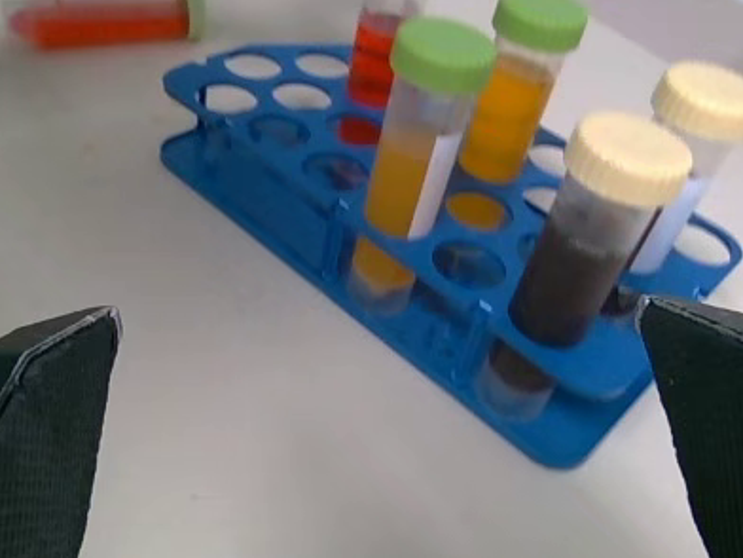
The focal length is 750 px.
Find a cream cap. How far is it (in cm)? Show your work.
Pixel: (622, 156)
Edges: (575, 133), (680, 186)
Size in the image = sqrt((680 - 575)**2 + (186 - 133)**2) = 118 px
Real size ~ 3.3 cm
Depth = focal length * real size / size in the image = 750 * 3.3 / 118 = 21.0 cm
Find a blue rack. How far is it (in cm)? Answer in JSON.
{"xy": [273, 166], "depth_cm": 30.4}
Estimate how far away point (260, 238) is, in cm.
32.9
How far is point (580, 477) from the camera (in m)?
0.265
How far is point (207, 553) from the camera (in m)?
0.223
